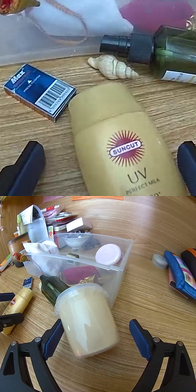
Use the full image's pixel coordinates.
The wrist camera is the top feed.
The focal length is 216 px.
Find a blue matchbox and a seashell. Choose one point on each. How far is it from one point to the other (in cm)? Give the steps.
Blue matchbox: pixel (40, 91), depth ≈ 14.0 cm
Seashell: pixel (112, 66), depth ≈ 15.4 cm
Gap across the image ≈ 5.2 cm
Depth gap = 15.4 - 14.0 = 1.4 cm
Distance = √(gap across the image² + depth gap²) = √(5.2² + 1.4²) = 5.4 cm
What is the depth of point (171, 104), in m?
0.15
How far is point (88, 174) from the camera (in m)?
0.10
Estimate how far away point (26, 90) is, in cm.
14.0
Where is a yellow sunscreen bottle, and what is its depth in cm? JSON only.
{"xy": [133, 170], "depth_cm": 9.6}
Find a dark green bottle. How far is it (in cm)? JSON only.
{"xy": [182, 56], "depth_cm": 14.3}
